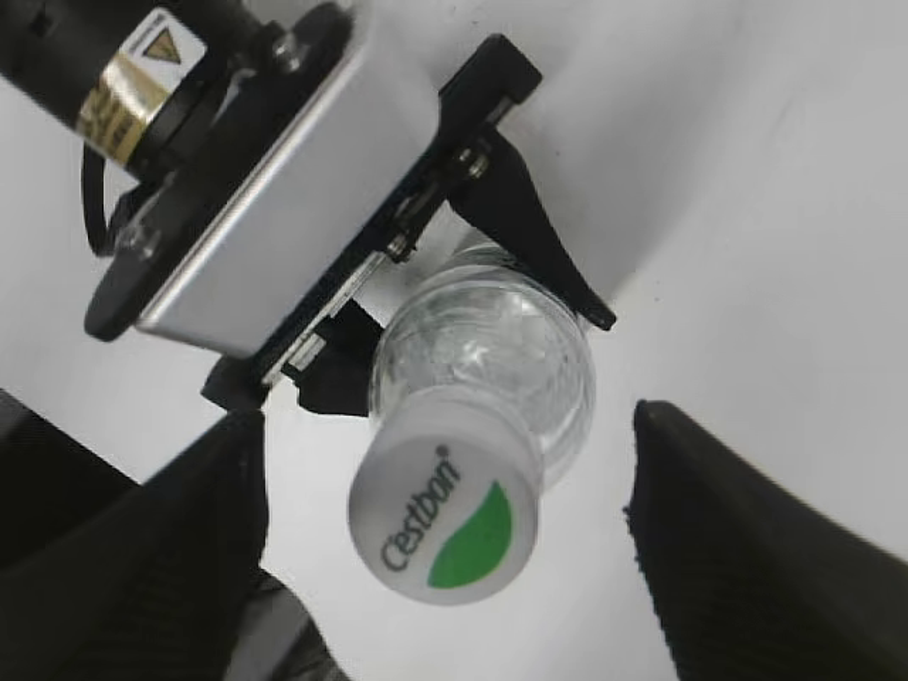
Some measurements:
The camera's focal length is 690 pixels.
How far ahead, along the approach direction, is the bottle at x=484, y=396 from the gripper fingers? It's 0.8 centimeters.
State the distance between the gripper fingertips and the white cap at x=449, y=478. About 1.1 centimeters.
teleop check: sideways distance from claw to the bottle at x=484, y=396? Estimate: 0.6 centimeters right.
